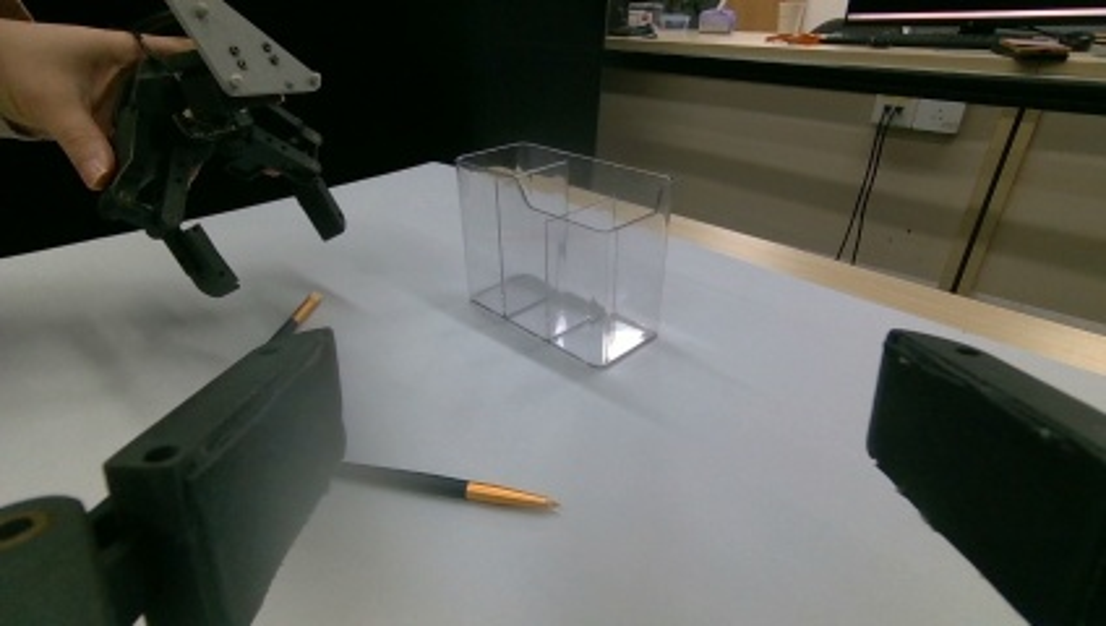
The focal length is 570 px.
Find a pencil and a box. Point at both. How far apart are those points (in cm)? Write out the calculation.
Pencil: at (431, 483), depth: about 24.5 cm
Box: at (543, 277), depth: about 32.8 cm
Offset in the image plane: about 10.5 cm
Depth offset = 32.8 - 24.5 = 8.3 cm
Straight-line distance = sqrt(offset in the image plane^2 + depth offset^2) = sqrt(10.5^2 + 8.3^2) = 13.4 cm
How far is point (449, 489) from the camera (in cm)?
24.2
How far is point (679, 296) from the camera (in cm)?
39.9
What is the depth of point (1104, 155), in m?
1.066
